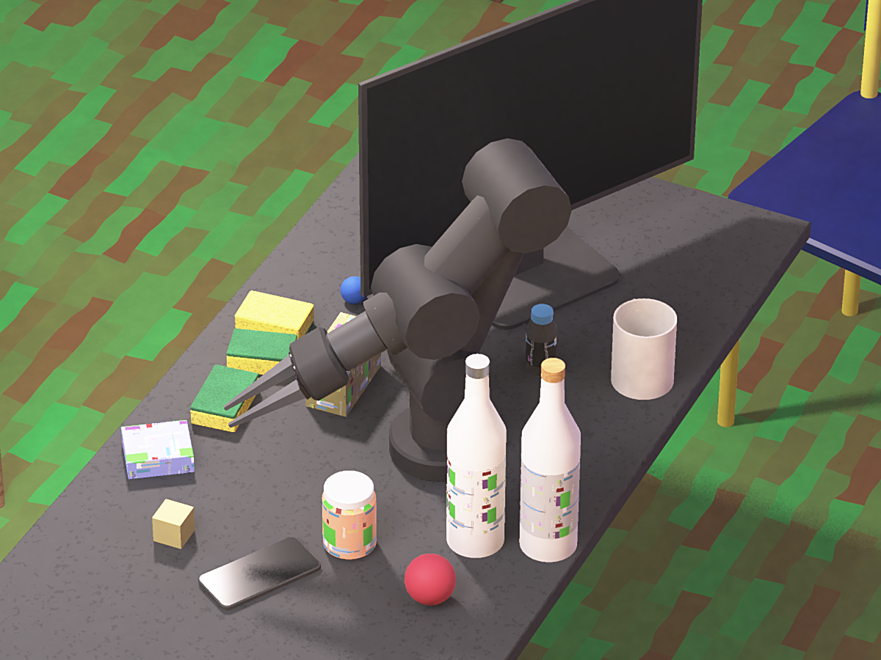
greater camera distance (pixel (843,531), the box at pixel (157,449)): Pixel (843,531)
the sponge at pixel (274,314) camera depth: 5.38 meters
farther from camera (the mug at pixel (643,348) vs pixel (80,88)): Pixel (80,88)
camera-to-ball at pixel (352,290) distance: 5.43 meters
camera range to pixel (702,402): 6.46 meters
